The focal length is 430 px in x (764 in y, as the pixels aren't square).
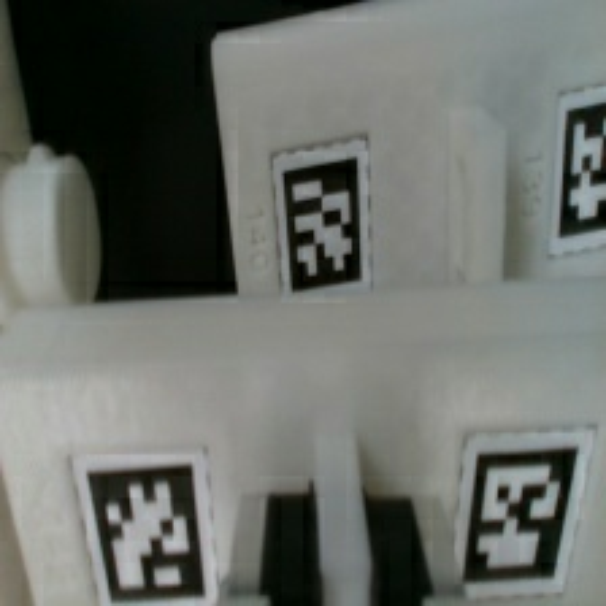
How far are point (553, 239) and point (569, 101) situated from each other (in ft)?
0.07

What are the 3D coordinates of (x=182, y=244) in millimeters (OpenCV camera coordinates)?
(-38, -9, 129)

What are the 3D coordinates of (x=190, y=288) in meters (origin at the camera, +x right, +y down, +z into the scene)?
(-0.036, -0.002, 0.132)

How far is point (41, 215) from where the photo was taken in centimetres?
8.9

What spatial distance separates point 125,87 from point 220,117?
2.9cm

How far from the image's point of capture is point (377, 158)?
0.370 ft

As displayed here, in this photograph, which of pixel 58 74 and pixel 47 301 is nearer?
pixel 47 301

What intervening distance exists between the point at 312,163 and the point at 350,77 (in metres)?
0.02

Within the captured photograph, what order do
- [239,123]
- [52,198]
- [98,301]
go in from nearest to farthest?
[52,198] < [239,123] < [98,301]

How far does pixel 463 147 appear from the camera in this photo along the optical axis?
10.4cm

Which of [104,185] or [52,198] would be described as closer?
[52,198]

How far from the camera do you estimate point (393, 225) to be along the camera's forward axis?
116 millimetres

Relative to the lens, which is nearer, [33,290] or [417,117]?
[33,290]

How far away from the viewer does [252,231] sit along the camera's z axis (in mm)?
116

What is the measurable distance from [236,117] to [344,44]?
1.16 inches

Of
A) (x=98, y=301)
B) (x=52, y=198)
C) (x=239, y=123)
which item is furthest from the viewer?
(x=98, y=301)

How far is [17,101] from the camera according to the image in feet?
0.38

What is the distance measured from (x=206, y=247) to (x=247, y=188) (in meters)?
0.02

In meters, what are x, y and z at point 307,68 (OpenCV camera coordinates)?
(0.000, -0.033, 0.109)

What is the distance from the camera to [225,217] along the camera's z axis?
0.13 m

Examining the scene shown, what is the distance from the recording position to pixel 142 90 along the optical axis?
0.12 metres

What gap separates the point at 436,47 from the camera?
108mm
